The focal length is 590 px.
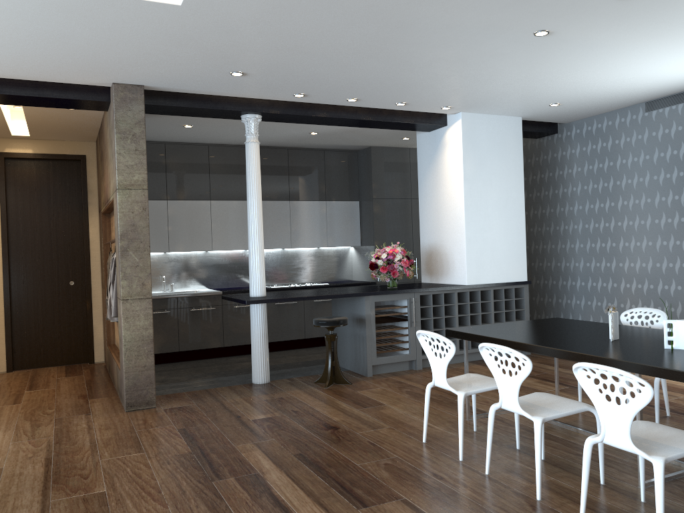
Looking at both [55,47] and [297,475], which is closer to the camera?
[297,475]

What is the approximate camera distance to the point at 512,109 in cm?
702

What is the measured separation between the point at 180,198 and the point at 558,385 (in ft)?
18.1

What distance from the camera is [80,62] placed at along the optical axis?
4793mm

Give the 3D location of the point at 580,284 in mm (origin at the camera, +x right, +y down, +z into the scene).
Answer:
(3141, 366, 7814)

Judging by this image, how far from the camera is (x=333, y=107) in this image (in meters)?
6.63

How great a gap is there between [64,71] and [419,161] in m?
4.44

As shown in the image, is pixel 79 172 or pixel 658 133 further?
pixel 79 172

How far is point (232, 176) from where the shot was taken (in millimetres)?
8576

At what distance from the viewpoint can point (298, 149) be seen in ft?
29.6

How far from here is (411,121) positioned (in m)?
7.07

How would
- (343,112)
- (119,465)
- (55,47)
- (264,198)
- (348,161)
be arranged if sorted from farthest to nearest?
1. (348,161)
2. (264,198)
3. (343,112)
4. (55,47)
5. (119,465)

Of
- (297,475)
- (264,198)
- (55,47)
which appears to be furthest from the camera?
(264,198)

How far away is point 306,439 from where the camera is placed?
14.5 ft

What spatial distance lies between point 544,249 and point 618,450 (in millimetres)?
4746

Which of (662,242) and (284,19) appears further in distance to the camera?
(662,242)

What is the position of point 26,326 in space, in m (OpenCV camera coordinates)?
(-4.12, 0.92, 7.73)

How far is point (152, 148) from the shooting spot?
810 centimetres

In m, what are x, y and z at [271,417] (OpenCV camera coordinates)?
(-0.60, 1.37, 5.06)

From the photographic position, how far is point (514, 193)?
738 cm

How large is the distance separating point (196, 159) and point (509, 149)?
14.0 feet

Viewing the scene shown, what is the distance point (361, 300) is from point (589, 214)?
3.32 m

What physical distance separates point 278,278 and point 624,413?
695cm
